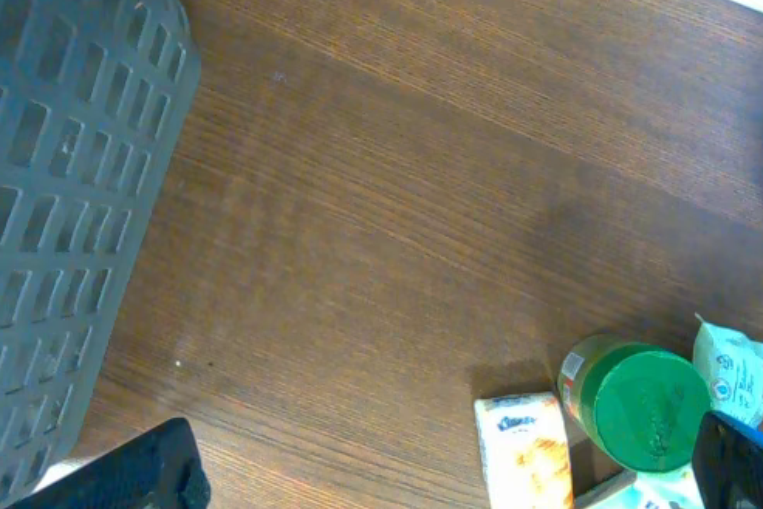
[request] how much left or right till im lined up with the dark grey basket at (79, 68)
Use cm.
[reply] 16.9 centimeters to the left
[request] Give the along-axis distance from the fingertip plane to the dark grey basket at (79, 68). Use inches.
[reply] 6.8 inches
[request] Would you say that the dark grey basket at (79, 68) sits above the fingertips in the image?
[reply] yes
